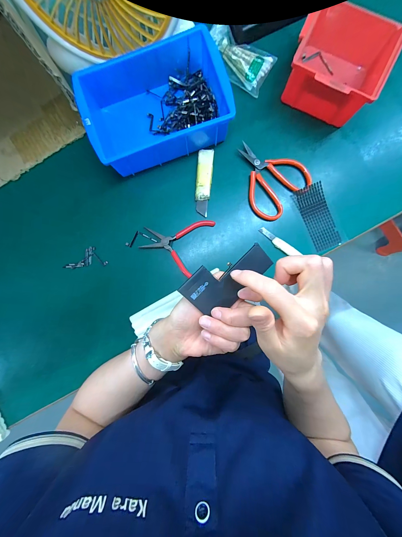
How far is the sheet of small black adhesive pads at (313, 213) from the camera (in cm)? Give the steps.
Edge pixels: (305, 186), (329, 250)
True size across the line of sight ≈ 11.0 cm
Size in pixels = √((329 - 305)² + (250 - 186)²) = 68 px
Focal length ≈ 210 px
Depth = focal length × true size / size in pixels = 210 × 11.0 / 68 = 34.0 cm
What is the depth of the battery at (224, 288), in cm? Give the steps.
Edge pixels: (195, 307), (258, 244)
True size across the line of sight ≈ 9.7 cm
Size in pixels = √((258 - 195)² + (307 - 244)²) = 89 px
Depth = focal length × true size / size in pixels = 210 × 9.7 / 89 = 22.9 cm
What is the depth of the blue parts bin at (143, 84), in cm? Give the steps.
Edge pixels: (85, 131), (227, 77)
True size across the line of sight ≈ 22.7 cm
Size in pixels = √((227 - 85)² + (131 - 77)²) = 152 px
Depth = focal length × true size / size in pixels = 210 × 22.7 / 152 = 31.4 cm
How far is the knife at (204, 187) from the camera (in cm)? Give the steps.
Edge pixels: (206, 149), (201, 215)
True size across the line of sight ≈ 10.7 cm
Size in pixels = √((206 - 201)² + (215 - 149)²) = 66 px
Depth = focal length × true size / size in pixels = 210 × 10.7 / 66 = 34.0 cm
